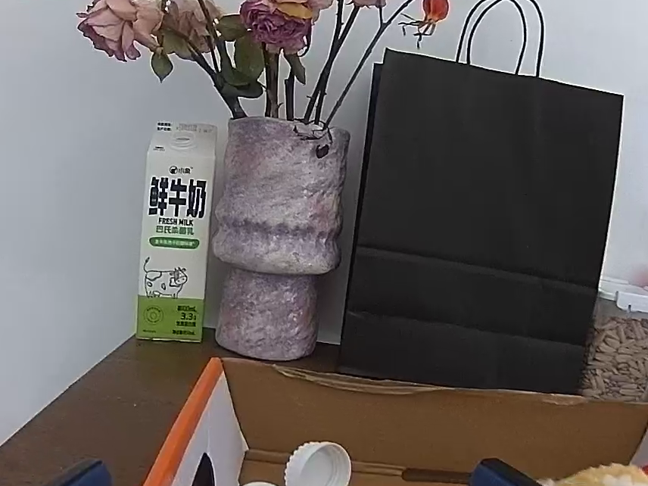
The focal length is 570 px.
Question: Which item is narrower across in real life, the milk carton at pixel (181,157) or the white bottle cap at pixel (319,468)?
Answer: white bottle cap

Question: Pretend the robot grabs the black paper bag at pixel (487,181) and brings it to the white bottle cap at pixel (319,468). Does the gripper carry it left or right in the frame?
Answer: left

Question: Keeping the box at pixel (416,440) where it is, which way must the milk carton at pixel (181,157) be moved to reach it, right or left?
Answer: right

